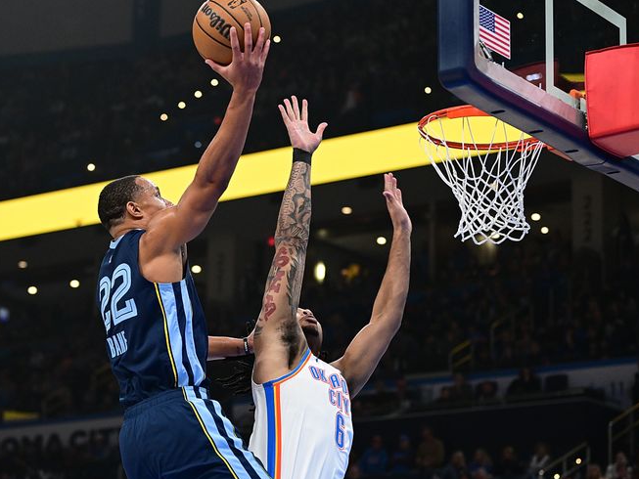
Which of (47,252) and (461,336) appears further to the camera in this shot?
(47,252)

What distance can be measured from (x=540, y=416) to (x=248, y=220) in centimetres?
839

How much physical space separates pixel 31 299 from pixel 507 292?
1284 cm

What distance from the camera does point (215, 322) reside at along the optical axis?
67.4ft

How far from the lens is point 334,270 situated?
23.2 metres

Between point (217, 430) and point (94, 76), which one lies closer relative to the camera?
point (217, 430)

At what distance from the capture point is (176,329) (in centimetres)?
351

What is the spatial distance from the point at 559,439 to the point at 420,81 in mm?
5018

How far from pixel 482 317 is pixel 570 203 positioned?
3.74m

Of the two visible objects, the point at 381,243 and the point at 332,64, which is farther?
the point at 381,243

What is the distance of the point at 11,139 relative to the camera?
676 inches

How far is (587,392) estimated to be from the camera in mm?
14563

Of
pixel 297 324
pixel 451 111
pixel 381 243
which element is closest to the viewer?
pixel 297 324

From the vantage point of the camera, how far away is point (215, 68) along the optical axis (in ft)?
12.2

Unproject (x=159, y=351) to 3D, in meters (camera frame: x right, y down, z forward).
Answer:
(-0.50, 0.35, 3.48)

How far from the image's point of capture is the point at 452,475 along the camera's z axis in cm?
1340

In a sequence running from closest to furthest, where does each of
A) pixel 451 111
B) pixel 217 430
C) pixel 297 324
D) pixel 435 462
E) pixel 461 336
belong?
pixel 217 430, pixel 297 324, pixel 451 111, pixel 435 462, pixel 461 336

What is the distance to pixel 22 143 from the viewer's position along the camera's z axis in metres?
17.1

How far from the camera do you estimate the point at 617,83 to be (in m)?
4.92

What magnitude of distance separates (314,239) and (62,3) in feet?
30.0

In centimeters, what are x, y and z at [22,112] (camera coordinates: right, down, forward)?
(-455, -194, 1707)

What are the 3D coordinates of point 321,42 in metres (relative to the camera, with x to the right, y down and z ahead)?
(0.03, -2.71, 15.39)

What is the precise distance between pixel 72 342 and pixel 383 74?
32.4 ft
